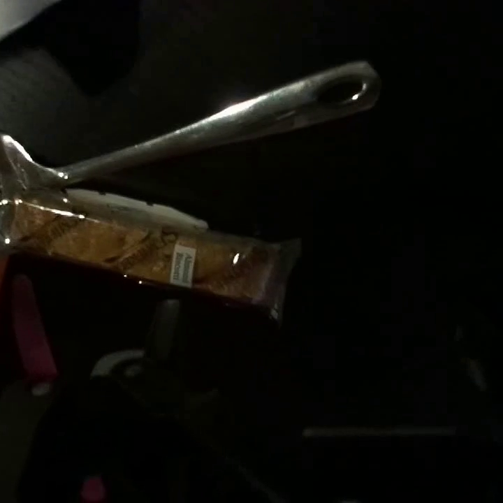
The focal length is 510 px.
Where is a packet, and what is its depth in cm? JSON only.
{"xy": [126, 239], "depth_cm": 23.9}
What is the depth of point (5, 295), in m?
0.293
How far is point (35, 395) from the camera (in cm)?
10.3
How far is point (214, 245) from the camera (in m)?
0.234
